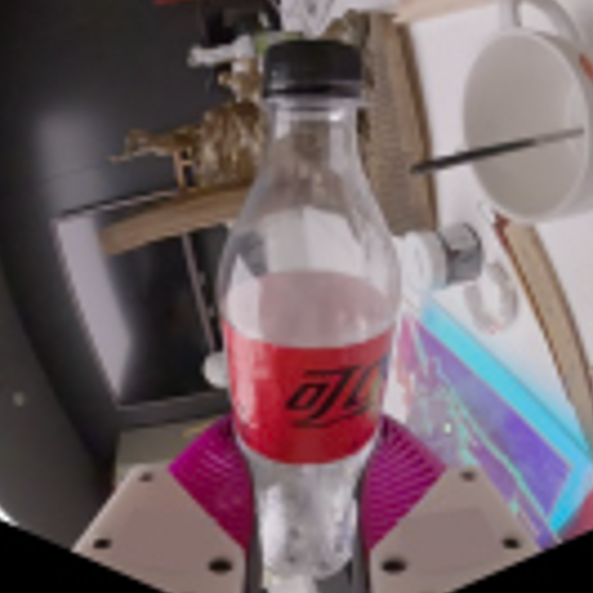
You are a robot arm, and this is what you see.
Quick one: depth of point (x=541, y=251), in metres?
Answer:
About 0.238 m from the camera.
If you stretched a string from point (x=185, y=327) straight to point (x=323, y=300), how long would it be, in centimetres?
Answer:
Roughly 259.0 cm.
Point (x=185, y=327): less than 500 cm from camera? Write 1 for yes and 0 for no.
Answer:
1
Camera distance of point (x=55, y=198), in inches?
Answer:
That's 83.6 in.
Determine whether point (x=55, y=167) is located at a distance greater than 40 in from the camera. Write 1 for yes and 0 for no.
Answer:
1
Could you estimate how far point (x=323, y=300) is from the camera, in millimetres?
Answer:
The depth is 91 mm.
